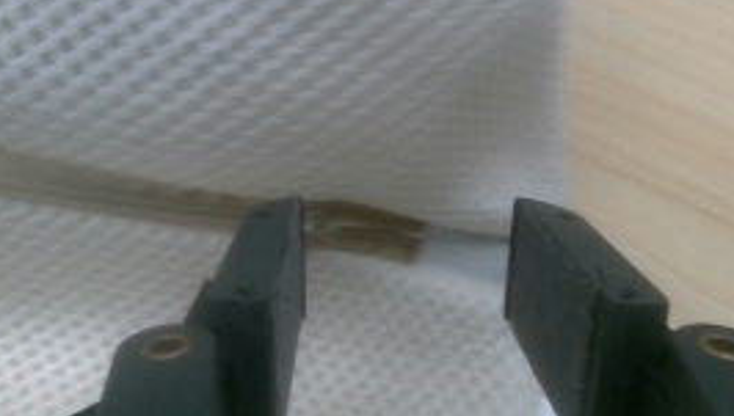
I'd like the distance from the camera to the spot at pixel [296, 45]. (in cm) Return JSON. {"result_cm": 12}
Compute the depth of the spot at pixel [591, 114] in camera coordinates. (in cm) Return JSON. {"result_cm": 19}
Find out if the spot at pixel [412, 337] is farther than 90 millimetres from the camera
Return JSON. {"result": true}
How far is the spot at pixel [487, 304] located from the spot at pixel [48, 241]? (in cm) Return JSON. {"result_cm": 10}
